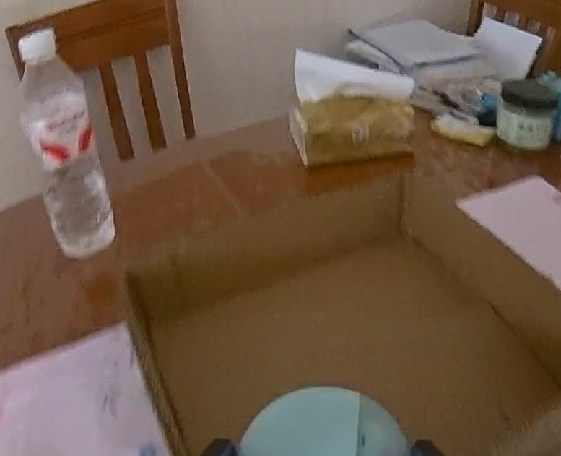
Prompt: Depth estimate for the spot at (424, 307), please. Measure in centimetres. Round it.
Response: 40 centimetres

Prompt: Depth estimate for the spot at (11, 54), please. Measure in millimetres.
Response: 1039 millimetres

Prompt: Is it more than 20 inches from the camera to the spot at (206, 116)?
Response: yes

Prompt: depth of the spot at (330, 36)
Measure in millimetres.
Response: 1427 millimetres

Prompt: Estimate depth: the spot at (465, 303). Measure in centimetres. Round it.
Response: 39 centimetres

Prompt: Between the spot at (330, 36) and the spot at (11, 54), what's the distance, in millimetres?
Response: 824 millimetres

